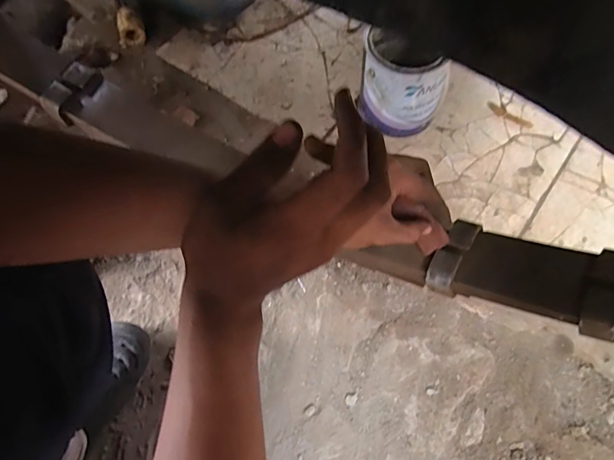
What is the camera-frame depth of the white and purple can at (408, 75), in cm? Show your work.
Edges: (397, 34), (397, 137)
Real span across the line of sight ≈ 18.8 cm
Span in the image = 137 - 34 = 103 px
Focal length ≈ 420 px
Distance from the camera = focal length · real span / span in the image = 420 · 18.8 / 103 = 76.7 cm
